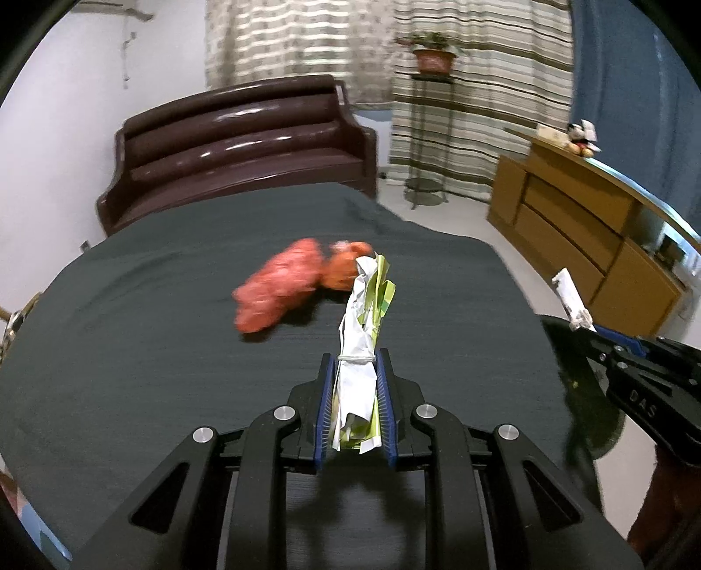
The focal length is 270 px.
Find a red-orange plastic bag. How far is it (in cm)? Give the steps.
Pixel: (290, 274)
Endpoints: (235, 319), (321, 254)
Span in pixels = sqrt((321 - 235)^2 + (319 - 254)^2) = 108 px
Real span ≈ 7.9 cm
Depth = focal length * real span / span in pixels = 270 * 7.9 / 108 = 19.8 cm
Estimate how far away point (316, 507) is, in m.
0.103
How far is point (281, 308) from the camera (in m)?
0.189
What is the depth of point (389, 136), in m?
1.834
